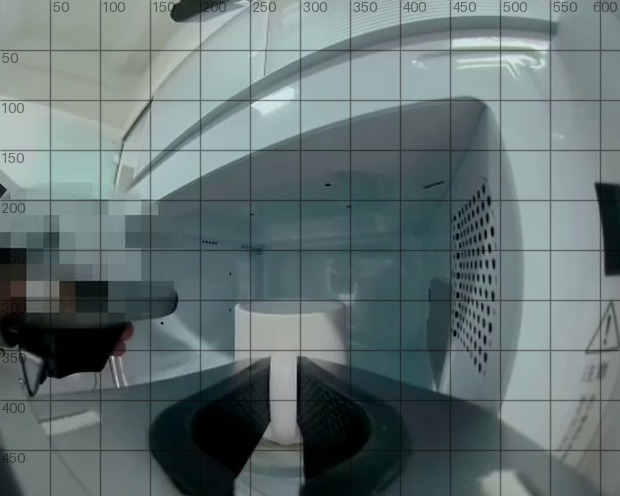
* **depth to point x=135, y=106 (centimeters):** 151
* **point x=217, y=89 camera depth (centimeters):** 76
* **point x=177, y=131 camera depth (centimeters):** 89
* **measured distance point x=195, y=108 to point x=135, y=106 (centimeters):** 176
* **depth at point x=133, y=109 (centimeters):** 152
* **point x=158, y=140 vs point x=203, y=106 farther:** point x=158, y=140
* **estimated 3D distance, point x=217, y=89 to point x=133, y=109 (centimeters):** 187
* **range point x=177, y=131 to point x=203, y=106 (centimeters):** 24
